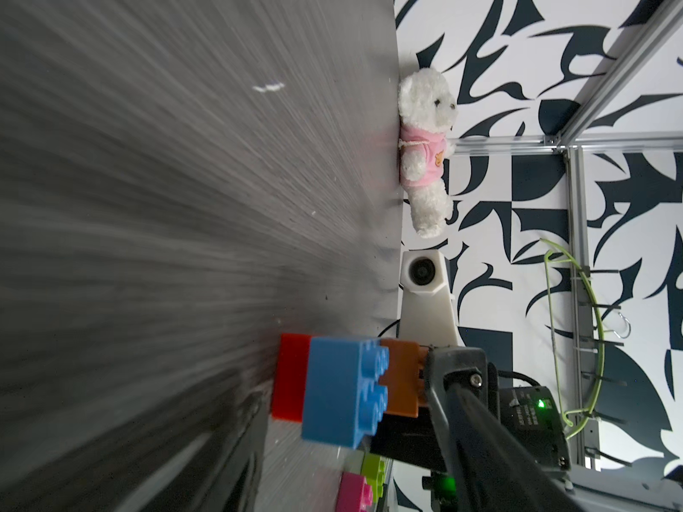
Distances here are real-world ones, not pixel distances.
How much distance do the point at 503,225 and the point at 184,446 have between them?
0.82 meters

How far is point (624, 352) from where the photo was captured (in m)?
0.62

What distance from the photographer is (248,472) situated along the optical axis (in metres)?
0.09

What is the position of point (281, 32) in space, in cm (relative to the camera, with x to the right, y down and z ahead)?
(-2.2, -7.9, 10.6)

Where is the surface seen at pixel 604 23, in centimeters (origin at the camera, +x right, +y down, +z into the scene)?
(43.2, -35.8, 43.8)

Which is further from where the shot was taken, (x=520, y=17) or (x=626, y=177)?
(x=626, y=177)

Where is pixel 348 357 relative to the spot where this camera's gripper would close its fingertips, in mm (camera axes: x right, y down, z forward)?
(-2, -14, 4)

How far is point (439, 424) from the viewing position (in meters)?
0.13

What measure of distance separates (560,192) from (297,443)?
0.85m

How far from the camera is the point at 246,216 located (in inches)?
3.71

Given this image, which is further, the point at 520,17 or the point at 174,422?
the point at 520,17

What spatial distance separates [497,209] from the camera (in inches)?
29.49

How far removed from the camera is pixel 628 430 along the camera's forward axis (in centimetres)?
60.1

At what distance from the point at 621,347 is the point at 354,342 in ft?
2.73

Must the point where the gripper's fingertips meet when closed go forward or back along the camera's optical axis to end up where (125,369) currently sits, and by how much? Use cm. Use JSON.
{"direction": "back", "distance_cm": 3.8}

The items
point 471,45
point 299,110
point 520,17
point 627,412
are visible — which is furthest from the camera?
point 627,412

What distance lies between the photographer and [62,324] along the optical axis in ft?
0.16

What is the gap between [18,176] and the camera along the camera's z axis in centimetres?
4.2

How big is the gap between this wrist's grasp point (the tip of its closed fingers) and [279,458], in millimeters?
58

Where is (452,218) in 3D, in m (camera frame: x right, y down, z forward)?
(0.310, -0.098, 0.779)

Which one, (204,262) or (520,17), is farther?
(520,17)

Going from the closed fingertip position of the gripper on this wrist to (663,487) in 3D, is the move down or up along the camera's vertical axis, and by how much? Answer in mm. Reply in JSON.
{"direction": "down", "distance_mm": 154}

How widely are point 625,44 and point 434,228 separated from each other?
1.427 feet

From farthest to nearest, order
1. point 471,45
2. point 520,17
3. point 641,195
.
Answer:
point 641,195 > point 471,45 > point 520,17

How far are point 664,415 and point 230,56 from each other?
3.136 feet

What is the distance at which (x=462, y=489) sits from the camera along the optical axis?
86mm

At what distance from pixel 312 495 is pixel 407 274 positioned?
14.8 centimetres
